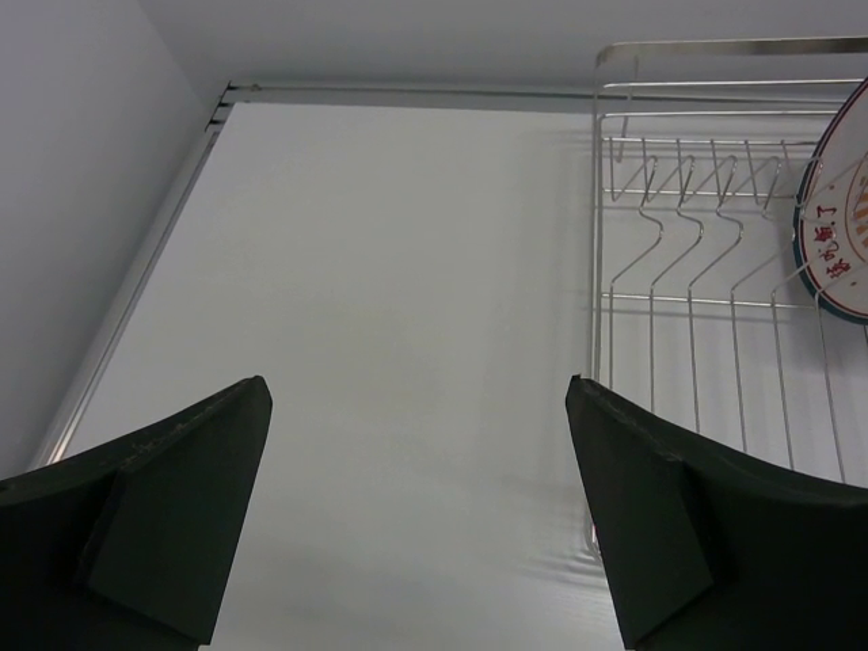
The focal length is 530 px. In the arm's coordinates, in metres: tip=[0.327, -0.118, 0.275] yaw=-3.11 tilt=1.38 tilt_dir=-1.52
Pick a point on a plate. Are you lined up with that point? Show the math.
Plate: pixel (830, 220)
Where the gripper would land if lowered vertically: (463, 533)
Error right in the image ~ 0.294 m
Error up in the image ~ 0.214 m
Image right, in the arm's axes = (cos(yaw), sin(yaw)) = (cos(-3.11), sin(-3.11)) = (-1.000, -0.032)
Image up, in the arm's axes = (-sin(yaw), cos(yaw)) = (0.032, -1.000)
Move = error right * image right + error up * image up = 0.294 * (-1.000, -0.032) + 0.214 * (0.032, -1.000) = (-0.287, -0.223) m
New position = tip + move = (0.327, -0.118) + (-0.287, -0.223) = (0.040, -0.341) m
Distance to move = sqrt((-0.287)**2 + (-0.223)**2) = 0.363 m
Lined up (within 0.02 m)? 0.363 >= 0.02, so no
